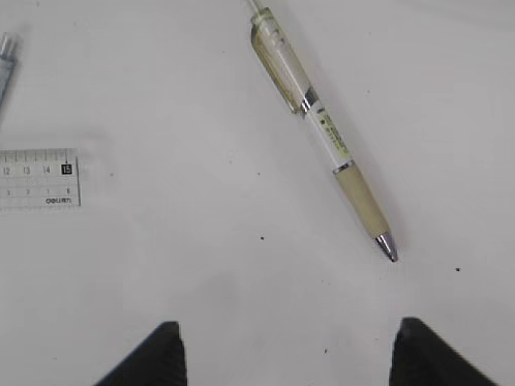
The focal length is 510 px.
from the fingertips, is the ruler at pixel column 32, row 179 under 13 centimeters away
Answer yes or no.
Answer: no
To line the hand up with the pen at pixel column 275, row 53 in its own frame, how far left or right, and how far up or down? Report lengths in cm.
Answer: Shift 0.2 centimeters left and 4.9 centimeters up.
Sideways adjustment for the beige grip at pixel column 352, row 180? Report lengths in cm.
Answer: It comes to 3.5 centimeters right.
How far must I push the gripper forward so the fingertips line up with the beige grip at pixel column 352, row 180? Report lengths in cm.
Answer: Around 13.3 centimeters to go.
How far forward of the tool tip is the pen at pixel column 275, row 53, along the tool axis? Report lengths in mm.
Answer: I'd say 154 millimeters.
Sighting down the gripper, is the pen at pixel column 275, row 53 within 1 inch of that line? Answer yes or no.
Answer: no
